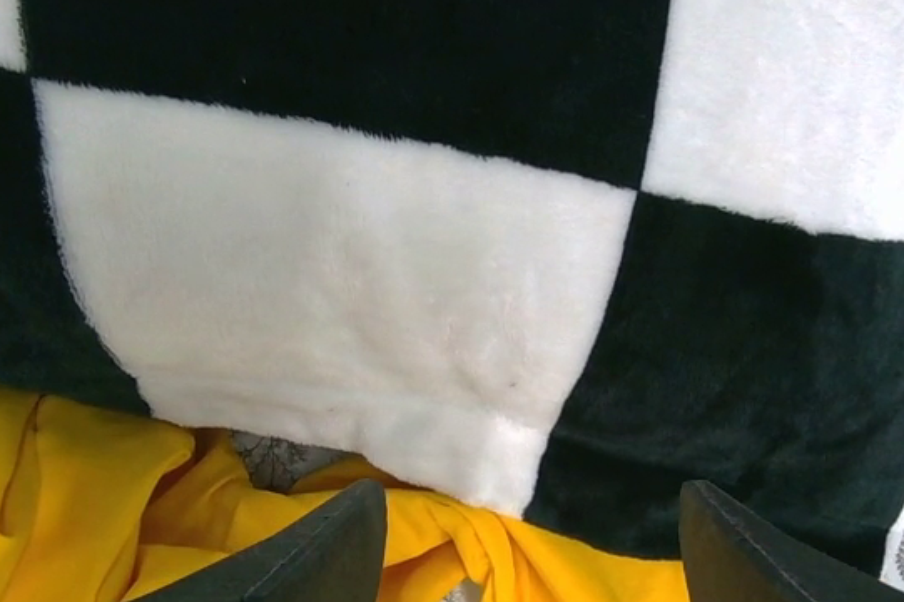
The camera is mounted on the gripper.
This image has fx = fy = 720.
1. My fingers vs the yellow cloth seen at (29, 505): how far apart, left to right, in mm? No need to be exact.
168 millimeters to the left or so.
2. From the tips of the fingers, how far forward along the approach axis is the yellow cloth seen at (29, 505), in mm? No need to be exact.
Approximately 41 millimeters.
